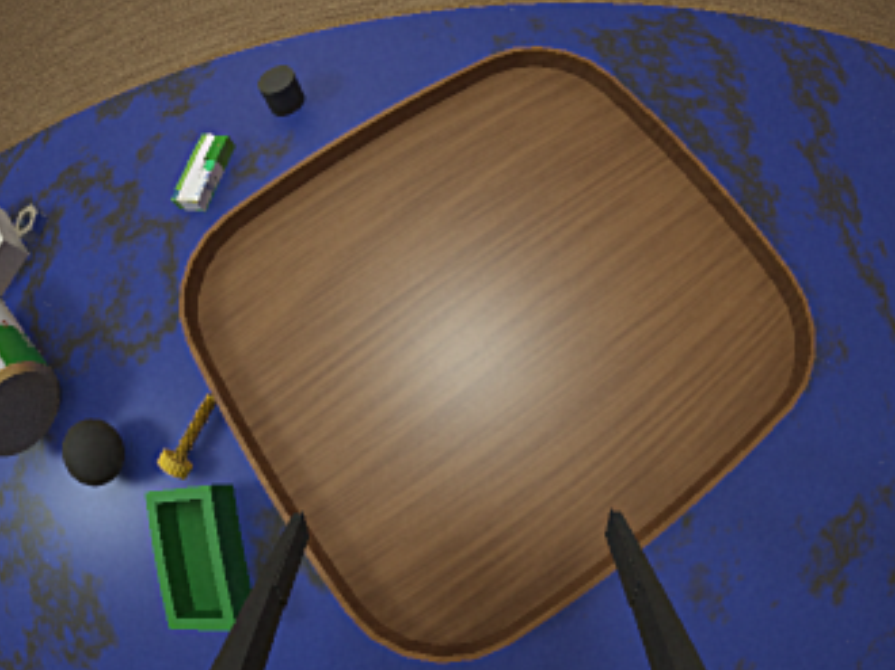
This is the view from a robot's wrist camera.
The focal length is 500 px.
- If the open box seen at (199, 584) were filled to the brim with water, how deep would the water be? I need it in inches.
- 0.8 inches
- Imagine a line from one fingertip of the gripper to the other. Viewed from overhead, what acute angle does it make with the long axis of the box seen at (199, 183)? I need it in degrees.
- 76 degrees
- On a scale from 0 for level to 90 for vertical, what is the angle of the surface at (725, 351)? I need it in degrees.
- 0 degrees
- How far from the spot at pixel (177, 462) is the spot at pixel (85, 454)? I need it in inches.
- 2.2 inches
